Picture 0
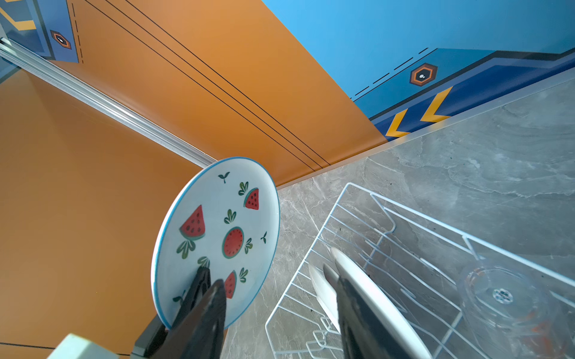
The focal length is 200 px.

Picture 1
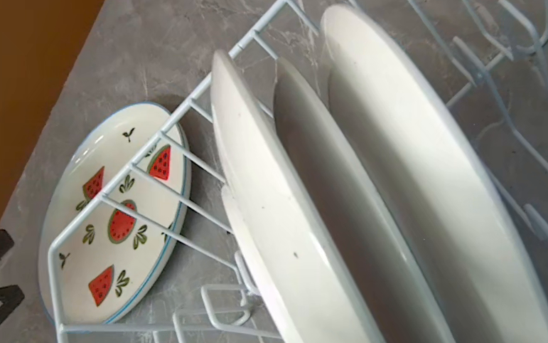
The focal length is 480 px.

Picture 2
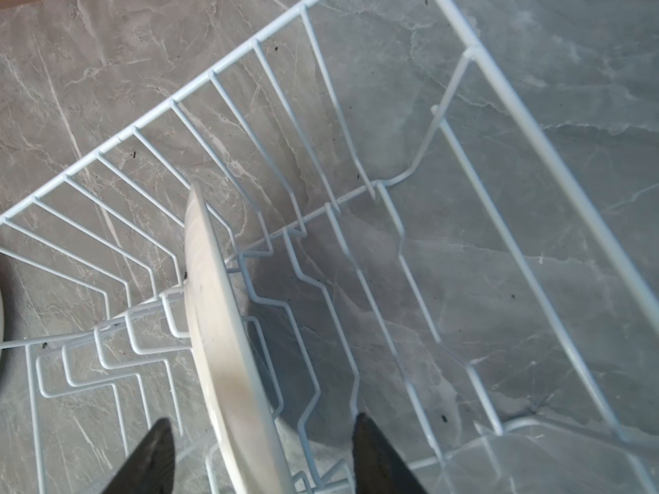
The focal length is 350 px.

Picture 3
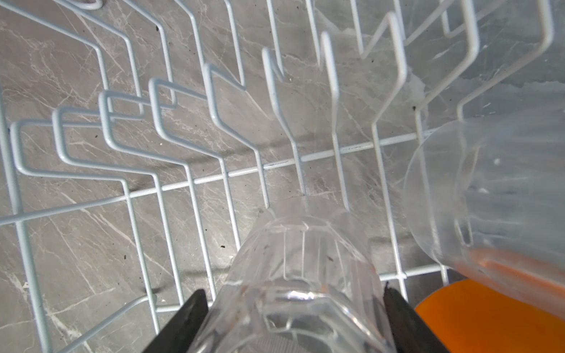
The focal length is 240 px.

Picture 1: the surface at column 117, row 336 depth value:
443 millimetres.
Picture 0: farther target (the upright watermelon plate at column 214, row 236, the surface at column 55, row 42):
The surface at column 55, row 42.
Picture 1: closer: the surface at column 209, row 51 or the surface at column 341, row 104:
The surface at column 341, row 104.
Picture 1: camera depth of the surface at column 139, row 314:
435 millimetres.
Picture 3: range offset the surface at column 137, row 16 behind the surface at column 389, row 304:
117 millimetres.
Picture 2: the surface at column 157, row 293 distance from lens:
276 millimetres.
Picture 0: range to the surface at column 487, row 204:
318 millimetres.
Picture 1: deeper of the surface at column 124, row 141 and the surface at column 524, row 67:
The surface at column 124, row 141.
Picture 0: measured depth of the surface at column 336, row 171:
633 millimetres.
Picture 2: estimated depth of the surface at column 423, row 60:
266 millimetres.
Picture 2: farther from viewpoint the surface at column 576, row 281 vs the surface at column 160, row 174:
The surface at column 160, row 174.
